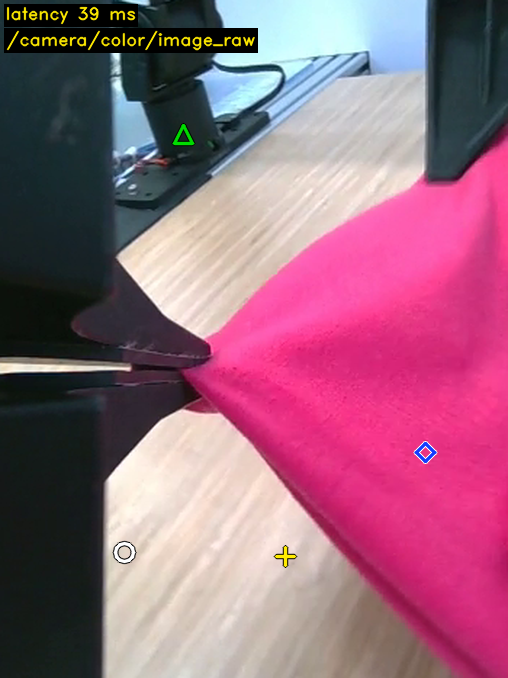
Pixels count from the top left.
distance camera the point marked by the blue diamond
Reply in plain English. The distance between the lens and the point marked by the blue diamond is 167 millimeters.
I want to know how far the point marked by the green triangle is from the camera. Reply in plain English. The range from the camera to the point marked by the green triangle is 548 millimeters.
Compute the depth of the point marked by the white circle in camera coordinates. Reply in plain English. From the viewpoint of this photo, the point marked by the white circle is 233 millimeters away.
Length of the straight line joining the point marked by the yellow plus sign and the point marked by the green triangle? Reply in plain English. The vector from the point marked by the yellow plus sign to the point marked by the green triangle has a length of 440 millimeters.
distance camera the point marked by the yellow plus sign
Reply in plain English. The camera is separated from the point marked by the yellow plus sign by 212 millimeters.
